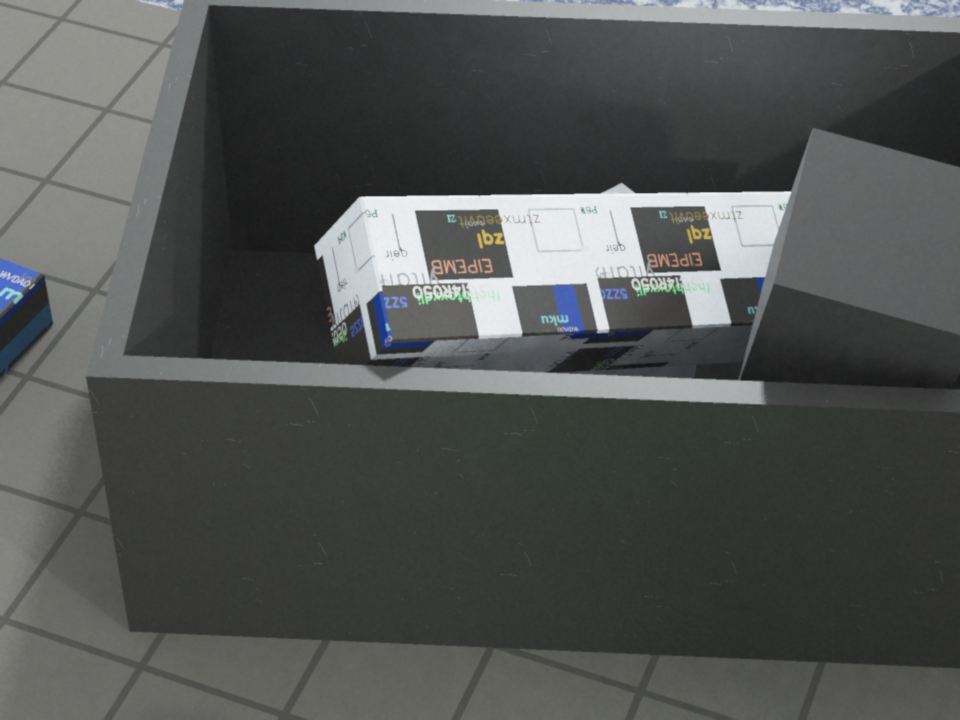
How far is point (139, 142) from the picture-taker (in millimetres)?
880

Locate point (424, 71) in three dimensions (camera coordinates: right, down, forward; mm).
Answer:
(-20, -106, 761)

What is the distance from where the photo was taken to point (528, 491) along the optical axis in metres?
0.635

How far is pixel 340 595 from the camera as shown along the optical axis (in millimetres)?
674

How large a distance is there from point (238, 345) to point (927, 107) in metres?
0.272

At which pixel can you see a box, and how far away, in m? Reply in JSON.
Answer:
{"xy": [548, 280], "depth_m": 0.642}

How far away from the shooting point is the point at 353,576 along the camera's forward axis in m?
0.667

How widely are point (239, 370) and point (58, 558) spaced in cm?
14.3

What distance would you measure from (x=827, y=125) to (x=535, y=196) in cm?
16.7

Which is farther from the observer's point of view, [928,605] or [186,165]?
[186,165]

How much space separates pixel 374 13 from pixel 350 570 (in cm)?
20.8

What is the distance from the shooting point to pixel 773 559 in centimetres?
65.2

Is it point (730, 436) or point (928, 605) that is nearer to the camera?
point (730, 436)

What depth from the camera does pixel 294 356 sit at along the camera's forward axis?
0.784 m

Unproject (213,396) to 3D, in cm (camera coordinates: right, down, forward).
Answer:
(-7.9, 1.1, 61.2)

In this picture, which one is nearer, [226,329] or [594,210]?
[594,210]

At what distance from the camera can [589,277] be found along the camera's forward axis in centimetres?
64.9

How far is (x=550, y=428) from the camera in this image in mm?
615
